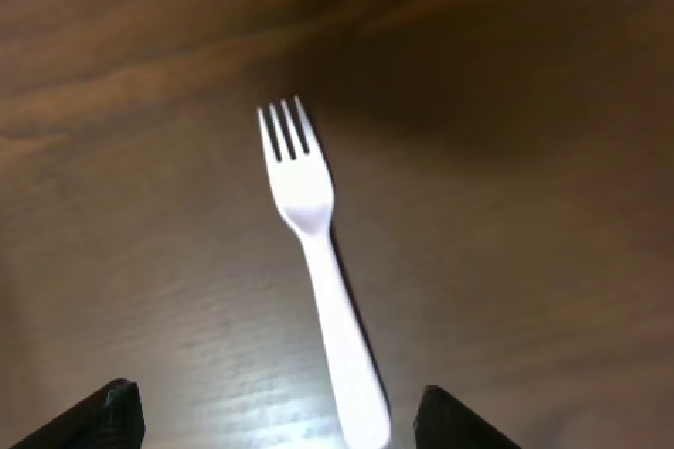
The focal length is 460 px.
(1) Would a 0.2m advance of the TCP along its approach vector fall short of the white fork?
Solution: No
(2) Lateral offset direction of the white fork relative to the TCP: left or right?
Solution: Right, that's it.
